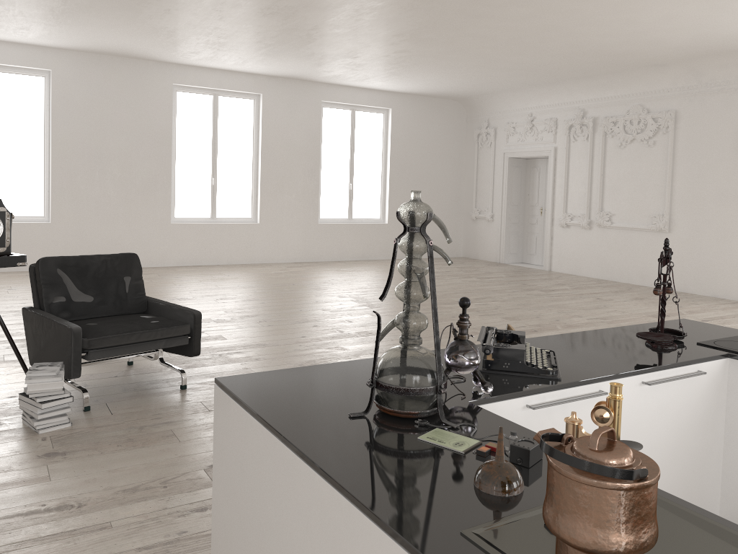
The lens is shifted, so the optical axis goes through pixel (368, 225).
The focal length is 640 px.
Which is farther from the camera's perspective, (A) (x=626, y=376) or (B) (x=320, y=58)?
(B) (x=320, y=58)

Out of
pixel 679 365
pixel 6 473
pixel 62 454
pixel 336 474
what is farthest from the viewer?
pixel 62 454

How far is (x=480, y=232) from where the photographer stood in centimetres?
1528

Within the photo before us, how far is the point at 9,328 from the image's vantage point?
6608 millimetres

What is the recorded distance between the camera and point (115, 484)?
3254 millimetres

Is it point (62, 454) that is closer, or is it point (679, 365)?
point (679, 365)

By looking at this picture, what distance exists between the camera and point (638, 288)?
1118cm

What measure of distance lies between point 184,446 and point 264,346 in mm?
2438

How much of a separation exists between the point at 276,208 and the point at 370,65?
3.63 m

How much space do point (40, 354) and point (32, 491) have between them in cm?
159

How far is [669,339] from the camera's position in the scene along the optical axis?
8.67ft

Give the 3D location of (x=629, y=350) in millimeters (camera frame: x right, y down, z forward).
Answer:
(1123, 535, 2747)

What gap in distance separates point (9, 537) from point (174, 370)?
8.39ft

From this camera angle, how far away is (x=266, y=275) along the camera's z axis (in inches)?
442

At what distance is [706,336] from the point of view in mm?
3080

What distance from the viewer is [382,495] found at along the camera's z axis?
136cm

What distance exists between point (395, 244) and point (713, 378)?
1.73 metres

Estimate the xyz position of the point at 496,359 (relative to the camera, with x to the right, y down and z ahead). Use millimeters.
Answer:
(466, 489, 2332)

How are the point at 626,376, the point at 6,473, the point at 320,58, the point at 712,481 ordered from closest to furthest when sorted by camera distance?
the point at 626,376
the point at 712,481
the point at 6,473
the point at 320,58

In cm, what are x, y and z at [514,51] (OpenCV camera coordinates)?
(230, -275, 1006)

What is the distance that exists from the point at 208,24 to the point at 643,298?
25.5 feet

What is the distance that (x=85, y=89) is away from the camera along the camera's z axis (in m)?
11.2

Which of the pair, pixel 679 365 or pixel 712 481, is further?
pixel 712 481
